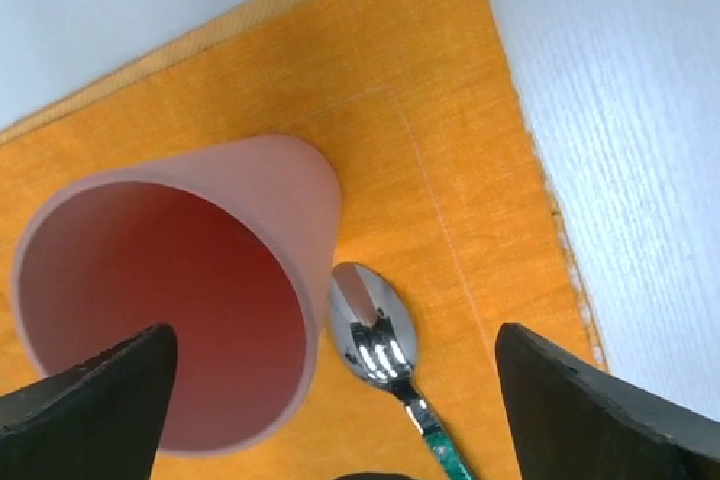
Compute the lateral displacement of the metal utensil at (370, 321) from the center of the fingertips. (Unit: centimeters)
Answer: 1.4 centimeters right.
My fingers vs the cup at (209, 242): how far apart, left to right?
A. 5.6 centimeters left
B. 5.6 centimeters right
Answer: A. 5.6 centimeters left
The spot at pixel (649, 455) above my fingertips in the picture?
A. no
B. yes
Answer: A. no
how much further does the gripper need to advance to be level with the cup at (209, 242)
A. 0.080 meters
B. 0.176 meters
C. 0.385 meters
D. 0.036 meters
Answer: A. 0.080 meters
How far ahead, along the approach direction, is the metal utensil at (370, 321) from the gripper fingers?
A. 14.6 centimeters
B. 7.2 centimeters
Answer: B. 7.2 centimeters
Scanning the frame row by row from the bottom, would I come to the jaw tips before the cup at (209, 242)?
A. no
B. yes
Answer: B. yes
